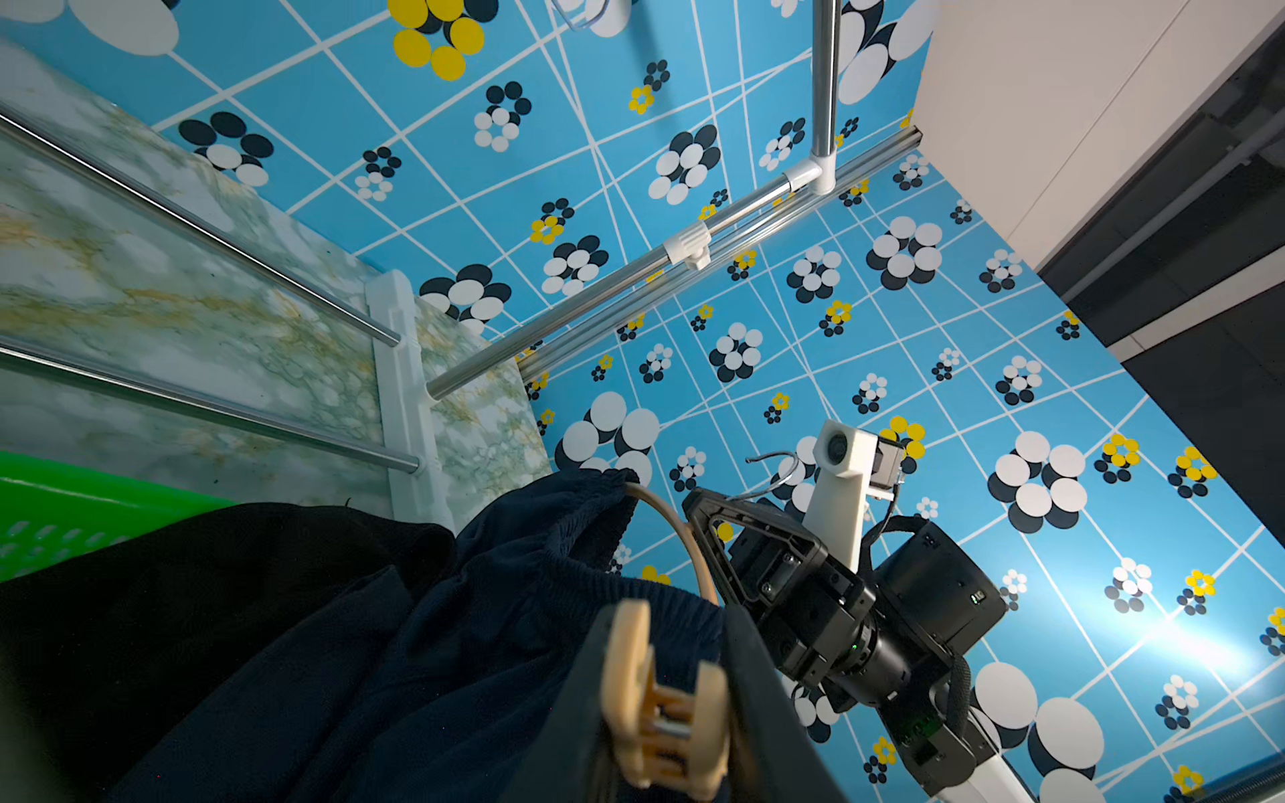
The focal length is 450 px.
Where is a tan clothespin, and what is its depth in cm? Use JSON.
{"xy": [671, 729], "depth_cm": 7.2}
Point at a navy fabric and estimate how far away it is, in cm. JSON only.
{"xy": [448, 698], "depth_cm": 19.0}
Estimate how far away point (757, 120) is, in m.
0.73
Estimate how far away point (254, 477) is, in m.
0.35
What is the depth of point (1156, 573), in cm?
64.0
